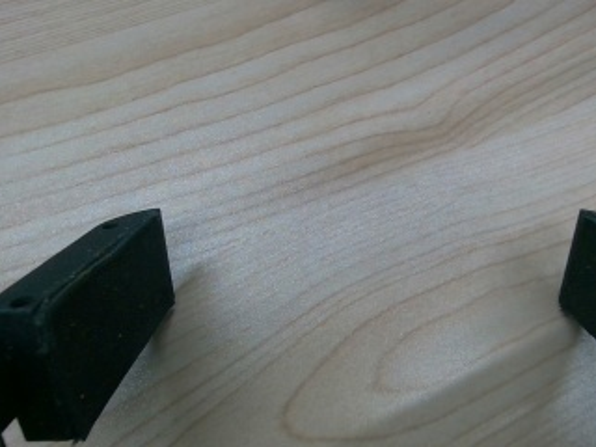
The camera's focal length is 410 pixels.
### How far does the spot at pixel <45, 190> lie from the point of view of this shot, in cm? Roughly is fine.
It's about 11 centimeters away.

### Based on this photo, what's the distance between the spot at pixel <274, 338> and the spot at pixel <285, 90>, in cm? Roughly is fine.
Just about 7 centimeters.

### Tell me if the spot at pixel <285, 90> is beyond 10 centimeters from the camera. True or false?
true

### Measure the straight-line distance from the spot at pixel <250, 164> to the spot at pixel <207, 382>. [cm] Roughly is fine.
It's about 6 centimeters.

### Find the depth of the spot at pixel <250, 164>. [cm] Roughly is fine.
About 11 centimeters from the camera.

